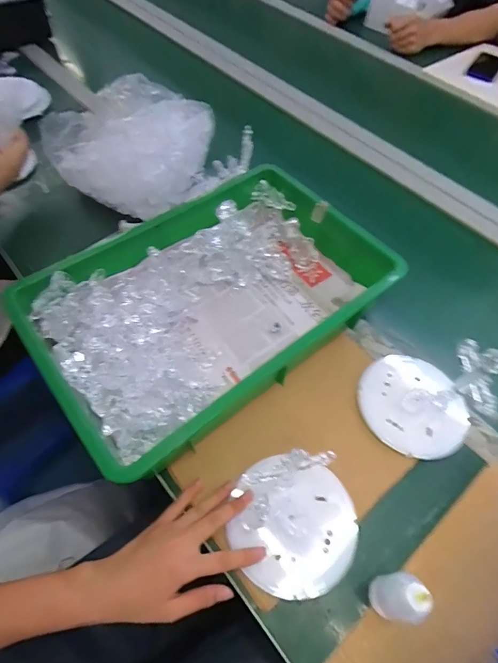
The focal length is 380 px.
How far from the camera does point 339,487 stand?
410mm

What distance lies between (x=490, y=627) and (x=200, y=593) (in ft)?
0.89

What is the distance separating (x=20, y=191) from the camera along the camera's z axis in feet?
2.24

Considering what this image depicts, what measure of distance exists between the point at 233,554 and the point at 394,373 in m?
0.28

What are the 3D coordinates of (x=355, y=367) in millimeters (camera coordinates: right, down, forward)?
(137, 47, 491)

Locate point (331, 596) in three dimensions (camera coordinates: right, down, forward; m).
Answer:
(0.079, 0.256, 0.366)

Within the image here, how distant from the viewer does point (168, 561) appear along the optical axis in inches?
13.66

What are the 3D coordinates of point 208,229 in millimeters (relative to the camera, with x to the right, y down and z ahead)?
(-57, -145, 538)

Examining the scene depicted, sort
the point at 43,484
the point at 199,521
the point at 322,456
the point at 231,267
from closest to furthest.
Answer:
1. the point at 322,456
2. the point at 199,521
3. the point at 231,267
4. the point at 43,484

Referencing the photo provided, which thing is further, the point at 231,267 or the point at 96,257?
the point at 231,267

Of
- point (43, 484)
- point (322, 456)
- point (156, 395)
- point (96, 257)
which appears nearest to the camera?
point (322, 456)

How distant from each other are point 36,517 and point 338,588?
0.58 meters

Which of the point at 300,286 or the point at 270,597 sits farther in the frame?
the point at 300,286

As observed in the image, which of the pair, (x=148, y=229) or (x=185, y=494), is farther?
(x=148, y=229)

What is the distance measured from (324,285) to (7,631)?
51.1 cm

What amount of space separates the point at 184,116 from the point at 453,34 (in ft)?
2.83

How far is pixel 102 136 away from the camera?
0.55 metres

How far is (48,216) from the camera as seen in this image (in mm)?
746

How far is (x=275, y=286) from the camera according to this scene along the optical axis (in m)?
0.55

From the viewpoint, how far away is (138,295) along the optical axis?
48.9 centimetres

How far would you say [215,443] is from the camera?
17.21 inches

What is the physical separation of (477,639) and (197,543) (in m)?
0.27

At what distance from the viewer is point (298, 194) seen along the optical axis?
57.0 centimetres
